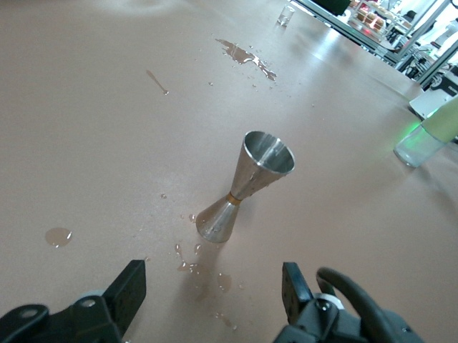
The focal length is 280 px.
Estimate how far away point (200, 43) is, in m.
0.608
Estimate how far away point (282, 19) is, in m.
1.095
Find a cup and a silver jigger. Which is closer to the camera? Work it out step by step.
Cup: pixel (438, 130), depth ≈ 60.8 cm
Silver jigger: pixel (253, 174), depth ≈ 21.6 cm
Compare the depths: 21.6 < 60.8
Closer to the camera: silver jigger
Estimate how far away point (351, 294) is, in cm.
10.9
